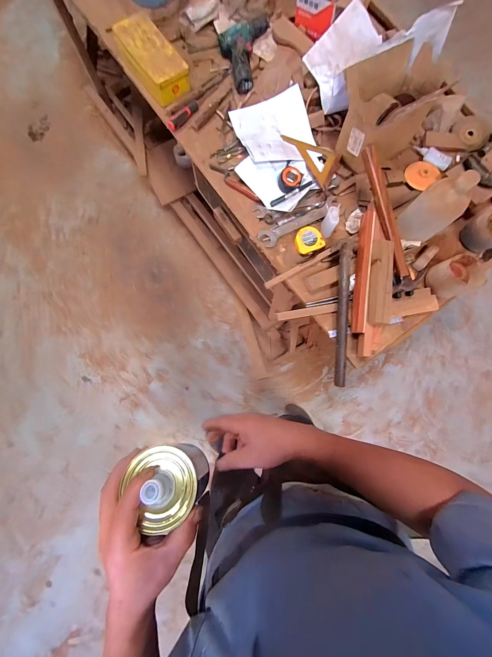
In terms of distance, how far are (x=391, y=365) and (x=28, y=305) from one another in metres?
1.88

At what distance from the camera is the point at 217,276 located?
1344 millimetres

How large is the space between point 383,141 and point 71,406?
1588mm

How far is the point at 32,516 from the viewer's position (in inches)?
43.42

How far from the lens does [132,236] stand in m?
1.42

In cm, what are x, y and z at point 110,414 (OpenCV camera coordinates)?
(-65.3, 41.4, 123.6)

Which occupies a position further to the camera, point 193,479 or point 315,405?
point 315,405

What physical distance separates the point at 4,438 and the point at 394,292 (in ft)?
5.53

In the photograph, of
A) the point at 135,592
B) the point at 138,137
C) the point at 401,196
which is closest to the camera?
the point at 135,592

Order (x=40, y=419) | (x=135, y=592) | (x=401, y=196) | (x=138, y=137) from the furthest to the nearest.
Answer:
(x=138, y=137) → (x=40, y=419) → (x=401, y=196) → (x=135, y=592)

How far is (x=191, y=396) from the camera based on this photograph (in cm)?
130.5

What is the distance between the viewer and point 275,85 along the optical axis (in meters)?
0.75

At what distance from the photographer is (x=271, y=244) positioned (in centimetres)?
68.1

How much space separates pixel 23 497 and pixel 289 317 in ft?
4.60

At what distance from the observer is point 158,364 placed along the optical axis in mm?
1320

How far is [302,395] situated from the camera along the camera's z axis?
1.31m

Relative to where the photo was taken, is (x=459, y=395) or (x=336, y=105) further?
(x=459, y=395)

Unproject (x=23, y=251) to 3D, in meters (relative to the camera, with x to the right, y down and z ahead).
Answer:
(-1.199, -0.415, 1.378)

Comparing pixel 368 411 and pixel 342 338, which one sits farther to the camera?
pixel 368 411

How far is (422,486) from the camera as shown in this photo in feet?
1.02

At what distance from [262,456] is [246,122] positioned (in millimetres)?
843

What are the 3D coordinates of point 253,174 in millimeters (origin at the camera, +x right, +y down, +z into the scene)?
(21, -413, 686)

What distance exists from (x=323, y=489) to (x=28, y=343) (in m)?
1.47
